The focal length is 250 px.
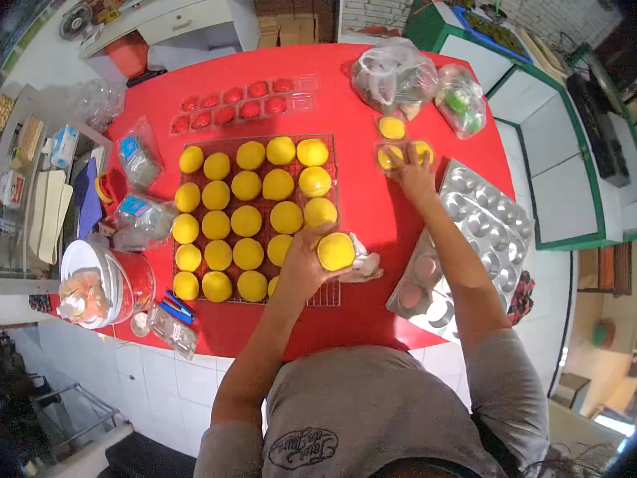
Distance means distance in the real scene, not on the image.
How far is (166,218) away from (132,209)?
0.094 meters

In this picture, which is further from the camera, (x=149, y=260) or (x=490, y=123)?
(x=490, y=123)

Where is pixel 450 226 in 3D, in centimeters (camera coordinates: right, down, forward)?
(22.9, -2.0, 38.2)

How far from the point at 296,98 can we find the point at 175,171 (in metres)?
0.371

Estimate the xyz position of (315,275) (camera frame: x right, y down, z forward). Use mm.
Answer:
(-5, 62, 420)

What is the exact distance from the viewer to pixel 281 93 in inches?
22.50

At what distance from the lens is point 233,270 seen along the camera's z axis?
54.2 centimetres

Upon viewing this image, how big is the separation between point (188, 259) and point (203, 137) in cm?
32.0

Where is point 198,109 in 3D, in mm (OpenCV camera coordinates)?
(-344, -369, 572)

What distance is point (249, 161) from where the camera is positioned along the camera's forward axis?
52.4 centimetres

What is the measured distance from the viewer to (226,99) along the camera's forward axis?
57.3 centimetres

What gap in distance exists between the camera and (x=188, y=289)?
500 mm

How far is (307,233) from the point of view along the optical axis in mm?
411

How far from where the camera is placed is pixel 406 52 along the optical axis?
18.13 inches

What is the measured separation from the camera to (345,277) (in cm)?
50.4

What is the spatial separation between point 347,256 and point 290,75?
0.545 meters

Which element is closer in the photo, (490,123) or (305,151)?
(305,151)

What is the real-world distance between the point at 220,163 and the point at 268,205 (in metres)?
0.160

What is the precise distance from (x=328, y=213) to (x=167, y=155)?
18.68 inches

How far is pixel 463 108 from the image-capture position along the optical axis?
51.1 centimetres
